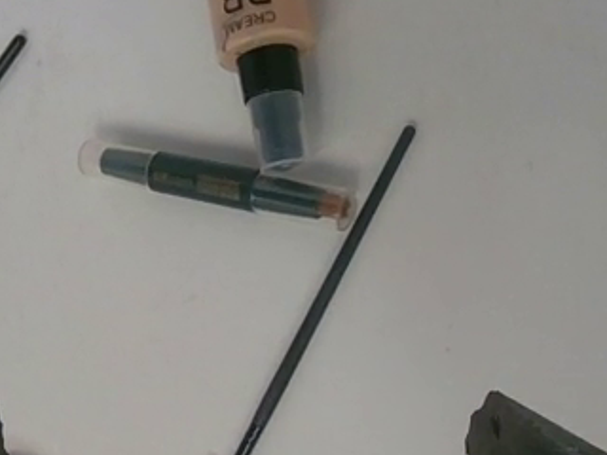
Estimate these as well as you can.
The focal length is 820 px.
Measured from the camera, pixel (304, 382) is 31.2cm away.
The camera sees pixel (257, 207) at a depth of 31.2cm.
Of pixel (279, 156) and pixel (73, 10), the one farther from the camera is pixel (73, 10).
The depth of pixel (370, 2) is 31.5cm.
From the look of it, pixel (275, 308) is 31.9cm from the camera.
The depth at pixel (329, 184) is 30.7cm.
